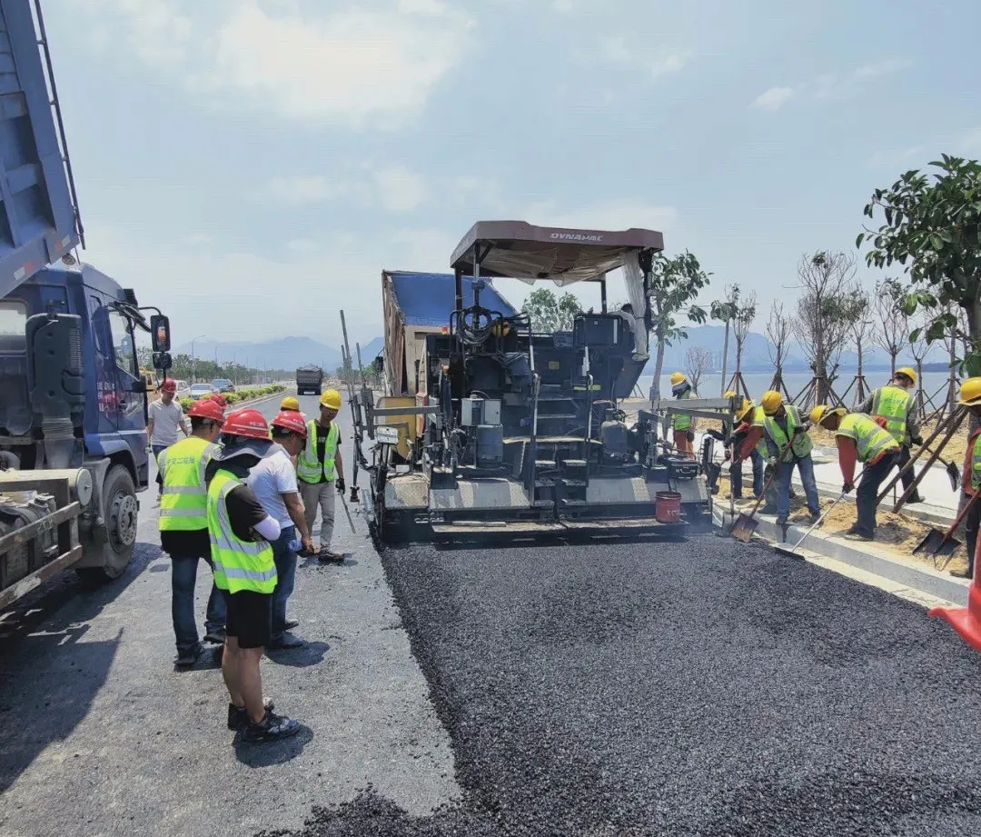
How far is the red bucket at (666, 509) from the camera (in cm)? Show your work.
Edge pixels: (668, 491), (668, 524)
Physical size ≈ 31.6 cm
Apparent size = 524 - 491 = 33 px
Focal length ≈ 670 px
Depth = focal length · physical size / apparent size = 670 · 31.6 / 33 = 641.6 cm
